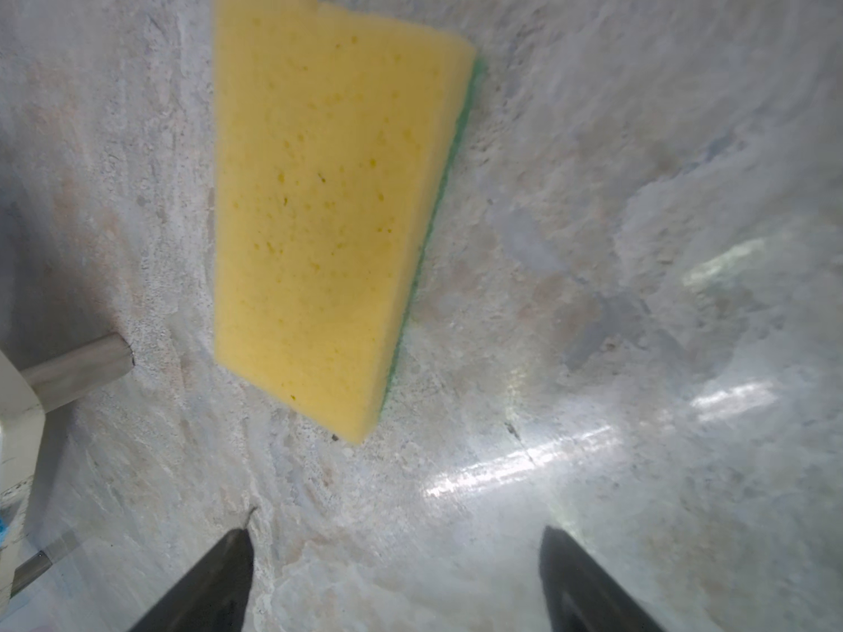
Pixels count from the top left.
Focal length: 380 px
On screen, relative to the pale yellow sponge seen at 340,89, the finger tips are lower.
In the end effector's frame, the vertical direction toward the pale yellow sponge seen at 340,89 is up.
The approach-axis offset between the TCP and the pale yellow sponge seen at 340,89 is 0.05m.
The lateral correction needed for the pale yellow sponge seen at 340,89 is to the left.
